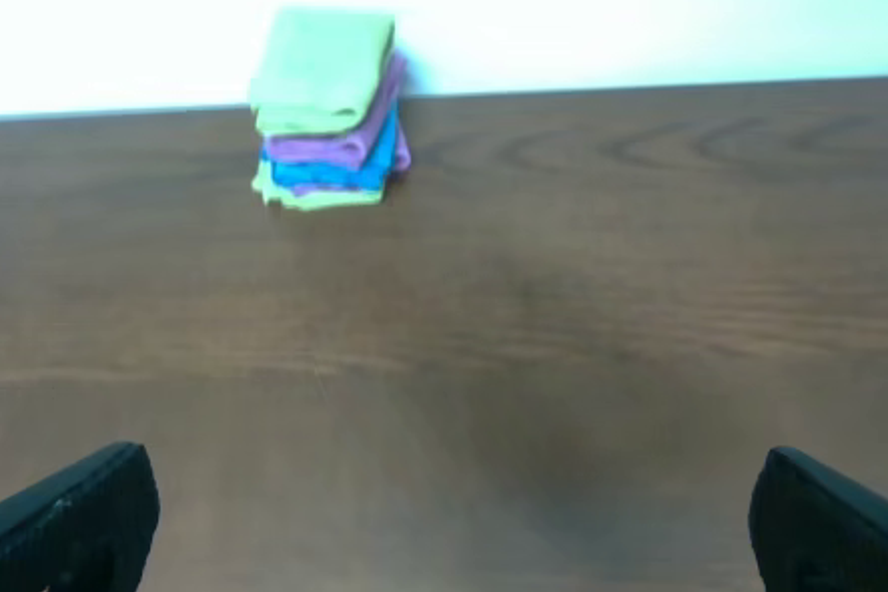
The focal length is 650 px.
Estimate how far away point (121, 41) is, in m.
0.72
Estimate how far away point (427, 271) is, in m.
0.60
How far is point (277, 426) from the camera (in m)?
0.51
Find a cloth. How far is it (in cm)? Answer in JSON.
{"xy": [315, 79], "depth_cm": 56.2}
